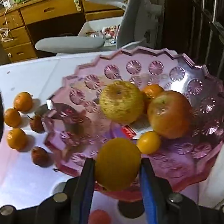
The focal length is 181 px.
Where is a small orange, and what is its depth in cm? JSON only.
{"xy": [118, 164], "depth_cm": 10.7}
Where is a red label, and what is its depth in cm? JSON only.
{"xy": [129, 132], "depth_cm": 29.3}
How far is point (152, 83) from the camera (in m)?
0.33
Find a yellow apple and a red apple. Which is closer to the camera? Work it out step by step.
Yellow apple: at (121, 101), depth ~ 26.0 cm
Red apple: at (171, 113), depth ~ 23.3 cm
Compare the depths: 23.3 < 26.0
Closer to the camera: red apple
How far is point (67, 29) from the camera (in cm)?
120.6
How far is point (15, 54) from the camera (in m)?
1.34
